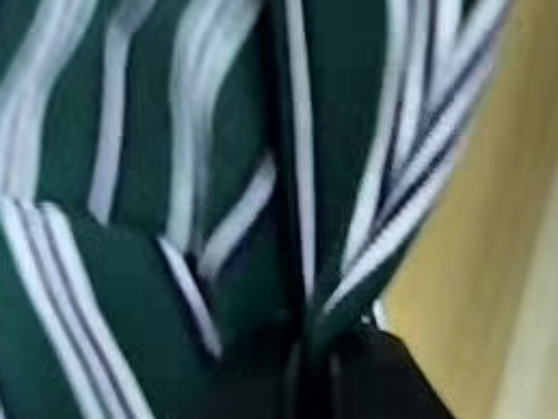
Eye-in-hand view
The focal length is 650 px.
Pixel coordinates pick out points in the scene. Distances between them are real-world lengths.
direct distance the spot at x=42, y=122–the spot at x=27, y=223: 3 cm
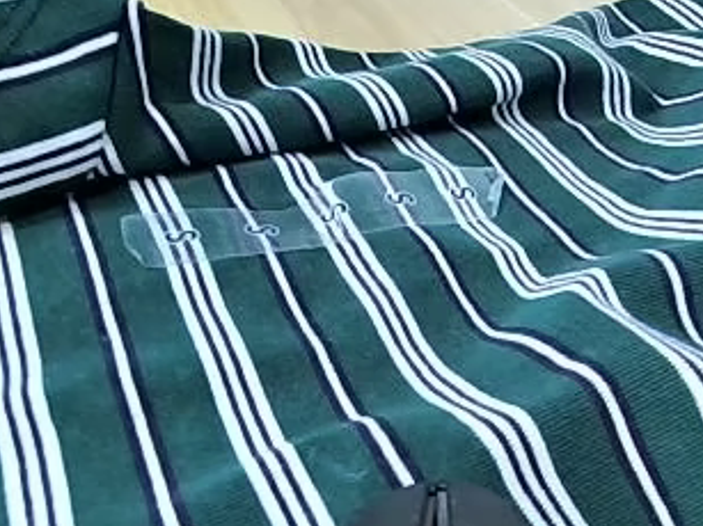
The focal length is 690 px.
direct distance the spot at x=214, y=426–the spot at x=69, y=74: 11 cm
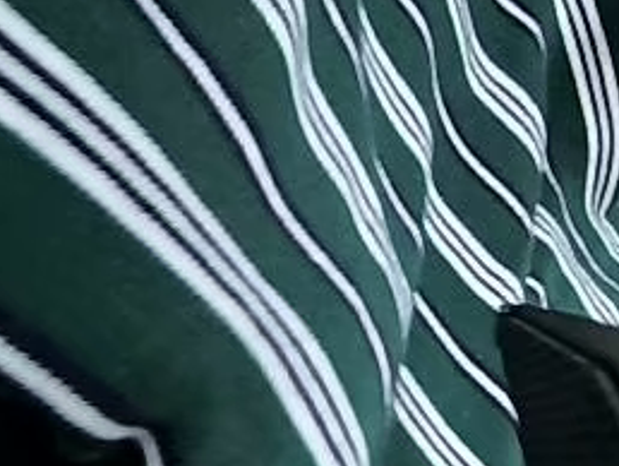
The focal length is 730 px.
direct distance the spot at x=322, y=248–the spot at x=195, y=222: 2 cm
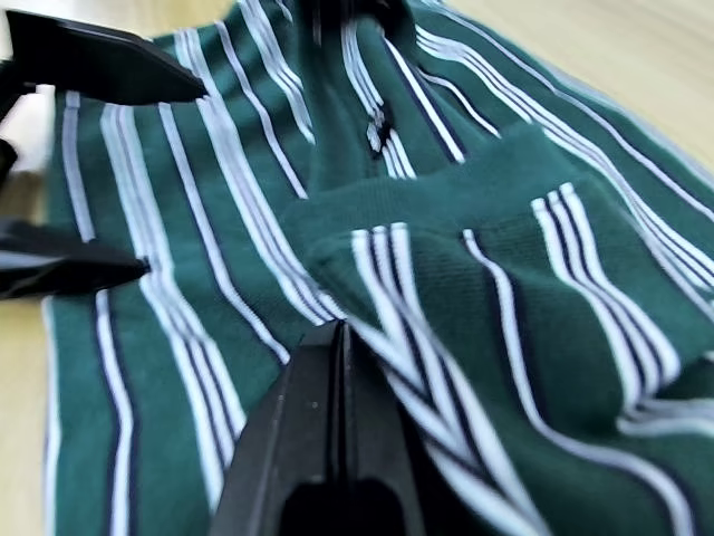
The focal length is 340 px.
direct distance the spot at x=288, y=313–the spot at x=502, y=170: 9 cm
